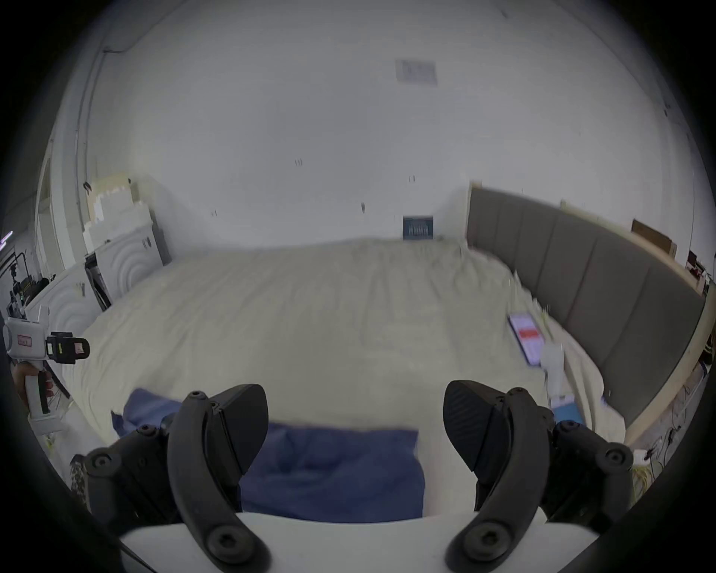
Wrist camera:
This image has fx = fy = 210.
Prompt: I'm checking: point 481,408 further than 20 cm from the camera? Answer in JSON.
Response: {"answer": false}

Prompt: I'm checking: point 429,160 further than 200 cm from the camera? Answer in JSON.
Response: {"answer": false}

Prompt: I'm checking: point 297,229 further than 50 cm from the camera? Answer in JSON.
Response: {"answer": true}

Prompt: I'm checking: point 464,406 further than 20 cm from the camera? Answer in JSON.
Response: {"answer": false}

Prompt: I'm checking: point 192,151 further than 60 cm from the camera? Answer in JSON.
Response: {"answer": true}

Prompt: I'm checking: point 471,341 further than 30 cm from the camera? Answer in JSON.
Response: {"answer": true}

